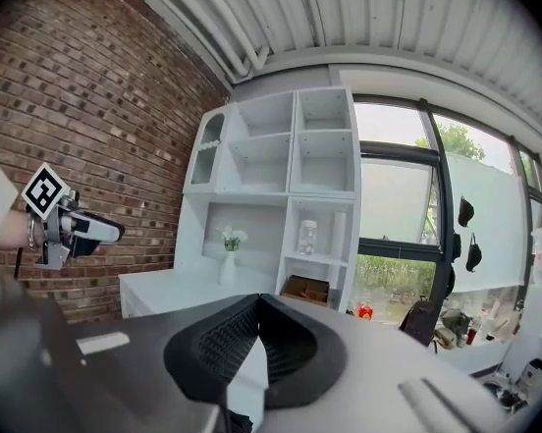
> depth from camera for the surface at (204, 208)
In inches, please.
approx. 41.1 inches
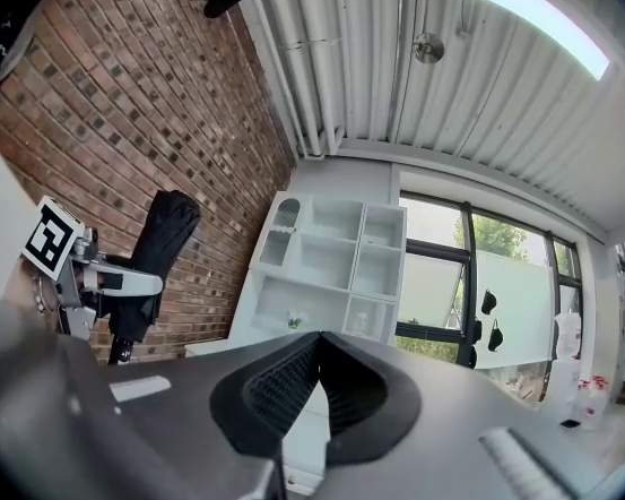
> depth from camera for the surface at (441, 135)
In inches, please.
approx. 47.7 inches
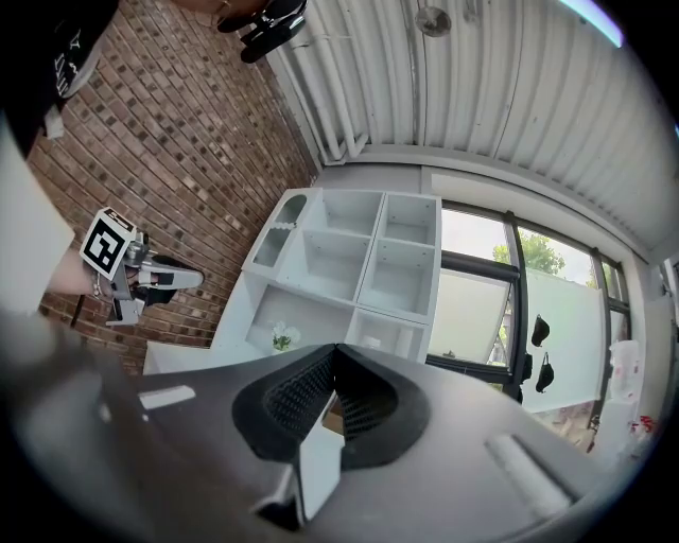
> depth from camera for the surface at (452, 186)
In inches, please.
approx. 47.2 inches
